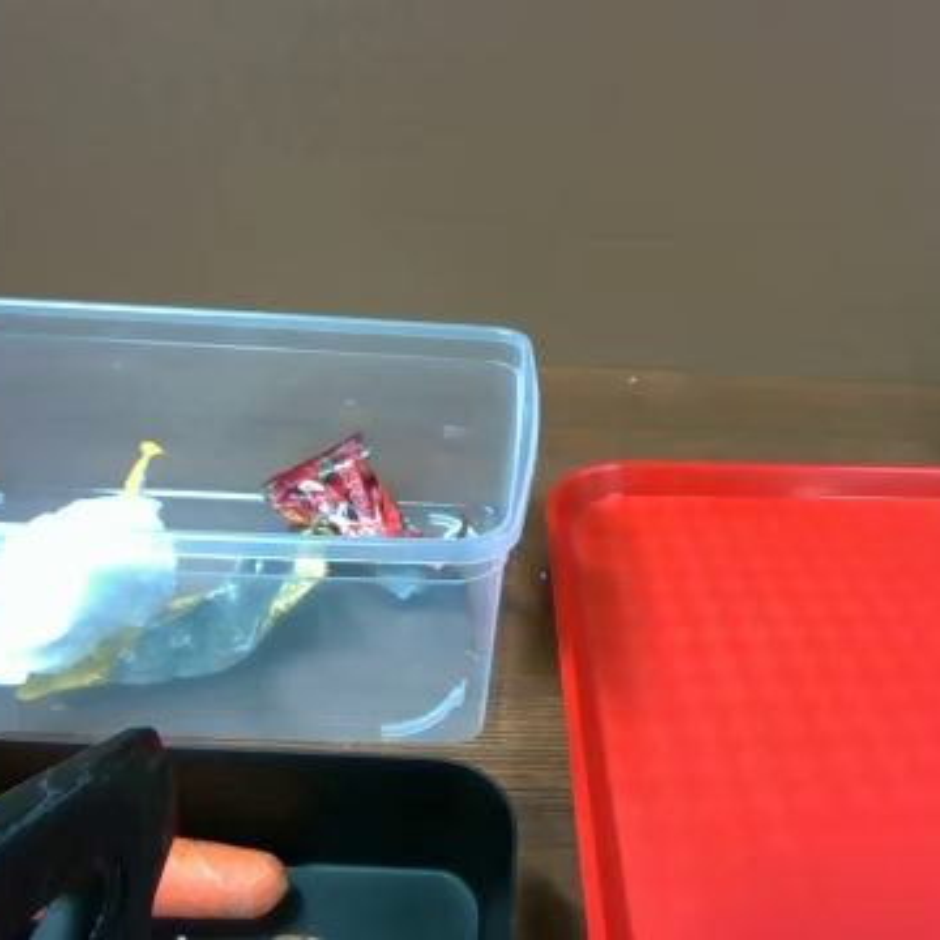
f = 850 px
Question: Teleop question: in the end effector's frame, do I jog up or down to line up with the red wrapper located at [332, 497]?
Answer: down

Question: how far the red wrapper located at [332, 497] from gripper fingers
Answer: 0.345 meters

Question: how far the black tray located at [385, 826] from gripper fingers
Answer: 0.192 meters

